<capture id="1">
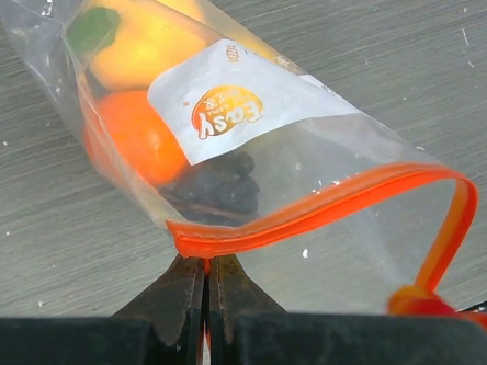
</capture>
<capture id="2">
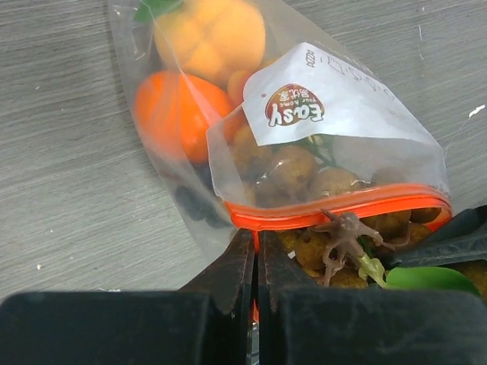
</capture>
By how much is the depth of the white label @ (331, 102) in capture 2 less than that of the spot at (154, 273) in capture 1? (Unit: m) 0.209 m
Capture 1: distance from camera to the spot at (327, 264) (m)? 0.409 m
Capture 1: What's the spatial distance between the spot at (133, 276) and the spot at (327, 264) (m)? 0.180 m
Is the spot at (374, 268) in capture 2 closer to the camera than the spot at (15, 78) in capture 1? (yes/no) Yes
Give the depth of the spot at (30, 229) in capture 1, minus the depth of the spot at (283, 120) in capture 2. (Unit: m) 0.188 m
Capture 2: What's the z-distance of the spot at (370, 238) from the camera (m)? 0.147 m
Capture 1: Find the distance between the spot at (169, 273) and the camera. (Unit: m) 0.107 m
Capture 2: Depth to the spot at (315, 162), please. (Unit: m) 0.149 m
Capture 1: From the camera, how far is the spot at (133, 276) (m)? 0.363 m
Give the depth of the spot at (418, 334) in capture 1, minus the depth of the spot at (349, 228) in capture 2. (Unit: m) -0.103 m
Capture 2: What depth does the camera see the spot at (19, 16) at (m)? 0.261 m
